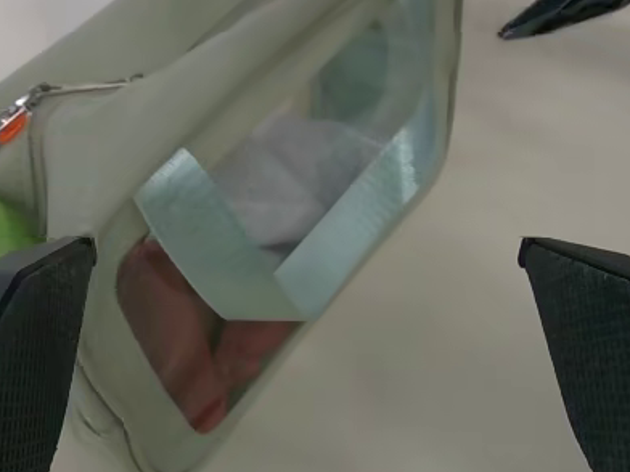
A string stretched from the spot at x=288, y=65 to the spot at x=552, y=320 would measure 5.6 inches.
A straight line from the spot at x=82, y=240 to the spot at x=192, y=195 would be 3.3 inches long.
Straight-line distance, the spot at x=179, y=450 to the spot at x=13, y=187: 4.7 inches.
From the lens, the spot at x=249, y=82 is about 7.9 inches away.
Measured from the camera, the spot at x=13, y=187 is 6.8 inches away.
The distance from the camera to the spot at x=192, y=195 is 7.2 inches.
